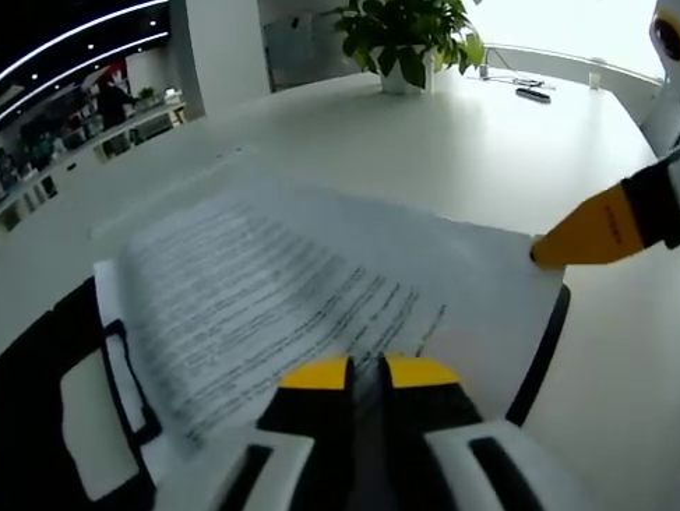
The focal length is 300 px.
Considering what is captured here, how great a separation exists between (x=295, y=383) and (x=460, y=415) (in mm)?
53

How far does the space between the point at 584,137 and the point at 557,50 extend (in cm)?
178.4

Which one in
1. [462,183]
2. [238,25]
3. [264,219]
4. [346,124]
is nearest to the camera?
[264,219]

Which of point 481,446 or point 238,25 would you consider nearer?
point 481,446

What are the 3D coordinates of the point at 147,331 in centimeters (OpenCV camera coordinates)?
(-12.0, 5.0, 15.1)

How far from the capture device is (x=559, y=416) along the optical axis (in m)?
0.090

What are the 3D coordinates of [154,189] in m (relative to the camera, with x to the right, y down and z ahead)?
(-0.283, -0.090, 0.372)

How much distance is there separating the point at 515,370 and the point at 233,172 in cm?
36.6

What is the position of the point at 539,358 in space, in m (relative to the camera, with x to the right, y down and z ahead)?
(0.096, 0.054, 0.115)

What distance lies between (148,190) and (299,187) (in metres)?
0.276

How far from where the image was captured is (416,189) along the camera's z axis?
25.7 centimetres

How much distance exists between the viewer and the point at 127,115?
309.3 cm

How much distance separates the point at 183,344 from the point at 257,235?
102 mm

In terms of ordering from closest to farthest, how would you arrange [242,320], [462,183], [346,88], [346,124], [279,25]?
[242,320]
[462,183]
[346,124]
[346,88]
[279,25]

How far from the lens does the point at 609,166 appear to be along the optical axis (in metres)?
0.250

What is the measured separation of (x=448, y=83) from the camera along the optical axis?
30.22 inches

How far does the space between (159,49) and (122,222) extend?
679.5 centimetres

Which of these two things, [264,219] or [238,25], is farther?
[238,25]

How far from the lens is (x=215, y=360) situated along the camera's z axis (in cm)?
13.2

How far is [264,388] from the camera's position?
0.119 meters

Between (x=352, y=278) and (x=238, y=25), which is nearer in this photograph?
(x=352, y=278)

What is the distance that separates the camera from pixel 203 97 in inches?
84.26

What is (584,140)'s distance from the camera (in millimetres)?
326
